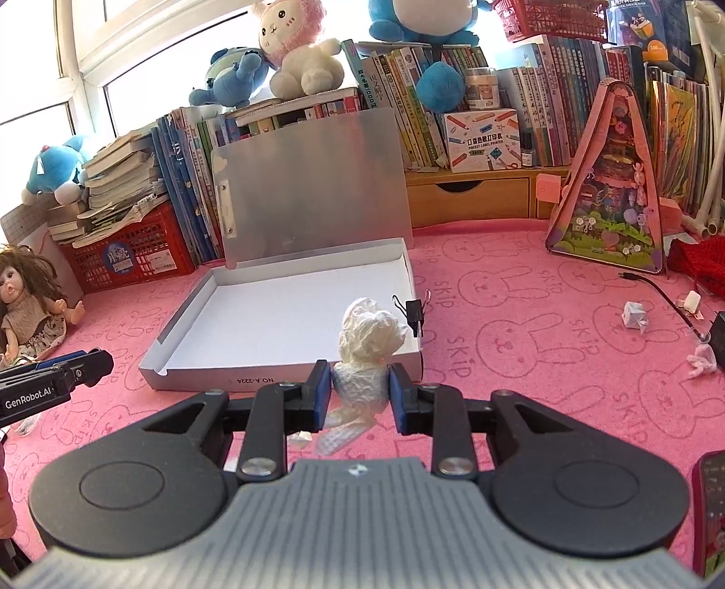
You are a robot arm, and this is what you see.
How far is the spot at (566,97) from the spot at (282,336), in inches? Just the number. 22.5
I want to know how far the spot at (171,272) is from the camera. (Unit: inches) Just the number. 23.2
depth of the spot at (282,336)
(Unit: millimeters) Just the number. 368
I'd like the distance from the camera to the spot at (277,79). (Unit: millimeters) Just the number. 491
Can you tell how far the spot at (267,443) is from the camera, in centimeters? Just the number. 6.5
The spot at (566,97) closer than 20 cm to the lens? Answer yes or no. no
